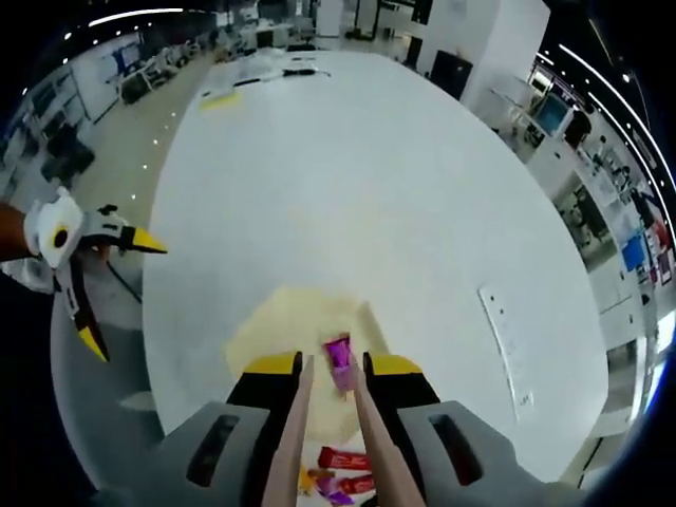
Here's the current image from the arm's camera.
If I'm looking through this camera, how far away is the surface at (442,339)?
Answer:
It's about 30.0 cm away.
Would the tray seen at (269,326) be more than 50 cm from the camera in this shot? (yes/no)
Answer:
No.
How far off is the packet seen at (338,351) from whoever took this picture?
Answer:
Estimated at 26.8 cm.
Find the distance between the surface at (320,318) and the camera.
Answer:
Roughly 29.8 cm.
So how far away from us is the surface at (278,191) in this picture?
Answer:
About 40.3 cm from the camera.
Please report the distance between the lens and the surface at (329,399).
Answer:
Close to 24.8 cm.
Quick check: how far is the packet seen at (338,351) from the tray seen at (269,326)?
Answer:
Straight line: 9.5 cm.
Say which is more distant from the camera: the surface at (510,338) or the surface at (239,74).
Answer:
The more distant is the surface at (239,74).
